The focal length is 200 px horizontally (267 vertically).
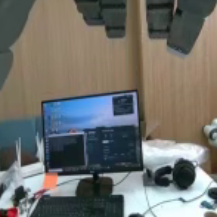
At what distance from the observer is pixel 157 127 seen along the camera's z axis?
8.569ft

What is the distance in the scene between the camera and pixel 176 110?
2617 millimetres

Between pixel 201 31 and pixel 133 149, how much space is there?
1994mm

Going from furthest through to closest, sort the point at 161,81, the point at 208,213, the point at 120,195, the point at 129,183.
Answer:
the point at 161,81
the point at 129,183
the point at 120,195
the point at 208,213

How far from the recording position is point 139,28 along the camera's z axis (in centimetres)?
259.6

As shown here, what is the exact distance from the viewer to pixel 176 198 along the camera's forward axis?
1004mm

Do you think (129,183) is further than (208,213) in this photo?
Yes

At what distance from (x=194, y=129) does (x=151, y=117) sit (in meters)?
0.564

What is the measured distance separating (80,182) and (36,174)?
374 mm

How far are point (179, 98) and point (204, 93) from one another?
32.7 centimetres

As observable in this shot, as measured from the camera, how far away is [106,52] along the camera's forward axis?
275.3cm

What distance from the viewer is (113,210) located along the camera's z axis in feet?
3.065

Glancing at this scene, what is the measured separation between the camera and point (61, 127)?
3.655 feet

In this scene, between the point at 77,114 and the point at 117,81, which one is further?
the point at 117,81

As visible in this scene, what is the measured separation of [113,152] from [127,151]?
0.256 ft

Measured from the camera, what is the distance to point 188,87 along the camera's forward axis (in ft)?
8.556

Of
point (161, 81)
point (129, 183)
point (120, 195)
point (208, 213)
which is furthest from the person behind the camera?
point (161, 81)

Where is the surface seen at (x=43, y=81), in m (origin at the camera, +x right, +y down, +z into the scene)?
(-0.909, -0.280, 2.762)

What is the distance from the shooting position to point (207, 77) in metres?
2.631

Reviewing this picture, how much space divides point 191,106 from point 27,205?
2.204 metres

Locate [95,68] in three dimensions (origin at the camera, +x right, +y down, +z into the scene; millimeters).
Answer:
(-186, -414, 2772)

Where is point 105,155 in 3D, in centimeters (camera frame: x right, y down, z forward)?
(-1.8, 19.0, 109.2)
